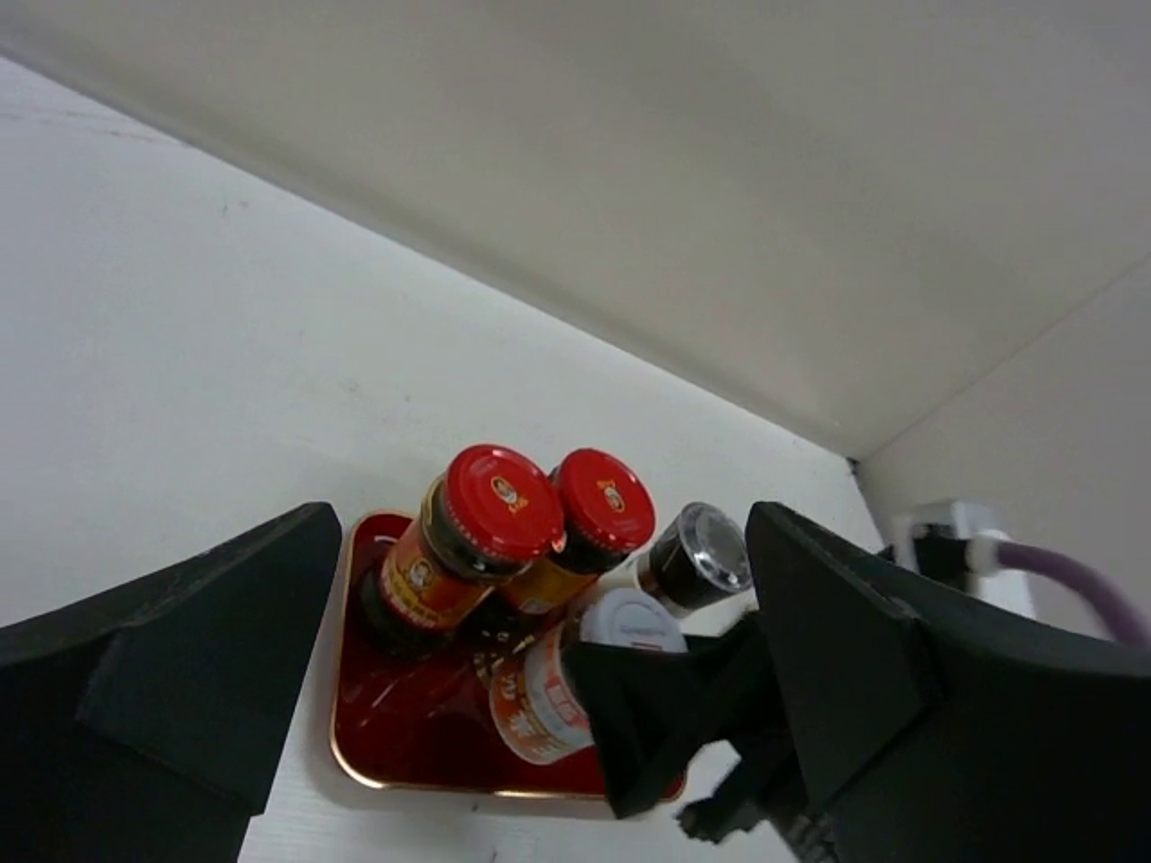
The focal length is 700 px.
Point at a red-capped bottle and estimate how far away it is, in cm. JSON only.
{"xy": [490, 520], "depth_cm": 32.9}
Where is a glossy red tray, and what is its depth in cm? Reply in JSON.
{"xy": [414, 727], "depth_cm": 38.6}
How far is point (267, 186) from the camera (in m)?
0.619
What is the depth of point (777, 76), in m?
0.603
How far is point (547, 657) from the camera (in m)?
0.334
